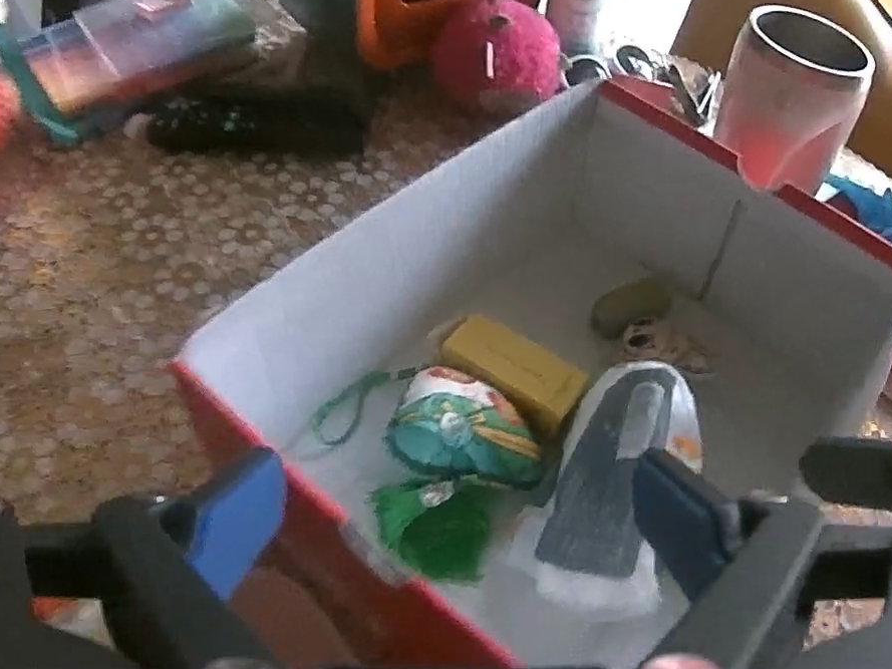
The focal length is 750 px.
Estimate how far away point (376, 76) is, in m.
0.559
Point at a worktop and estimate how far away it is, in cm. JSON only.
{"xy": [98, 305], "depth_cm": 41.2}
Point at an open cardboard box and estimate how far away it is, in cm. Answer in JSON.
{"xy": [380, 255], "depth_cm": 33.7}
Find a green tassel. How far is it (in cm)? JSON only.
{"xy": [434, 521], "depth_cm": 32.7}
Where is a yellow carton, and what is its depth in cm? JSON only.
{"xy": [514, 368], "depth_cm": 36.1}
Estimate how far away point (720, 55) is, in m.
0.916
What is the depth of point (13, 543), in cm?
7.8
